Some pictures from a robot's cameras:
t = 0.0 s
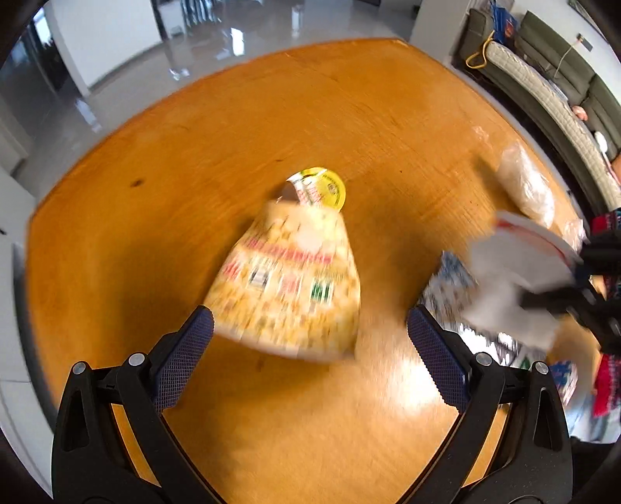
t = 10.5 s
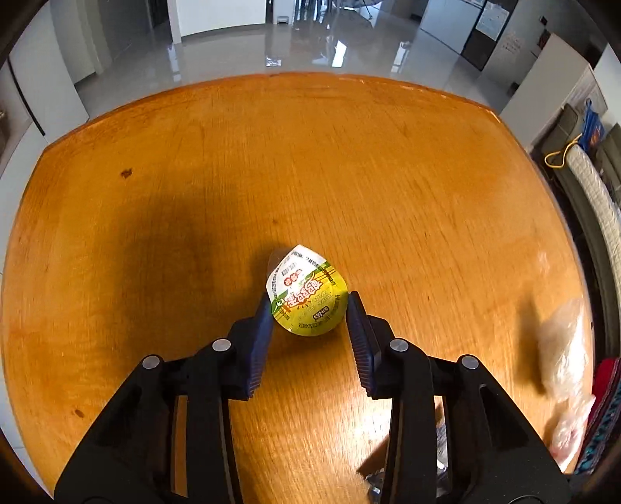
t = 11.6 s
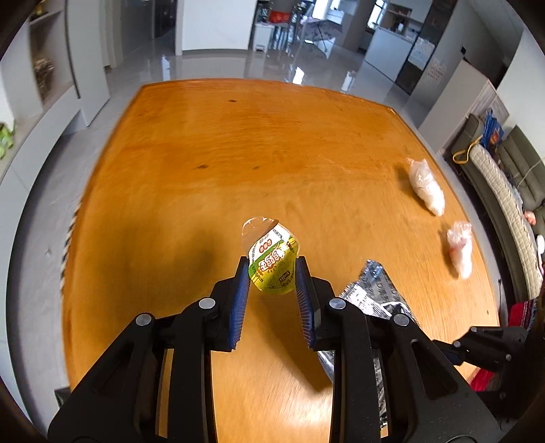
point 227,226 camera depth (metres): 0.22
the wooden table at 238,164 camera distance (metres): 0.27
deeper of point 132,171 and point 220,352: point 132,171
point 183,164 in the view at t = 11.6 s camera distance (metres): 0.26
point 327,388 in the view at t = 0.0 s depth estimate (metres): 0.13
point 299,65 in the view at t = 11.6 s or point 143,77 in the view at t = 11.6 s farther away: point 299,65 in the view at t = 11.6 s
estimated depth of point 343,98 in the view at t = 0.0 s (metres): 0.23
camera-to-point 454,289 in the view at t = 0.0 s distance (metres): 0.15
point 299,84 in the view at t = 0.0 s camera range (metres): 0.23
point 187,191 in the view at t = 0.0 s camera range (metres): 0.18
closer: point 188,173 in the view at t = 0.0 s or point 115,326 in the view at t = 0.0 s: point 115,326 in the view at t = 0.0 s
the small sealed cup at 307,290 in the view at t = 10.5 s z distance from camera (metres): 0.11
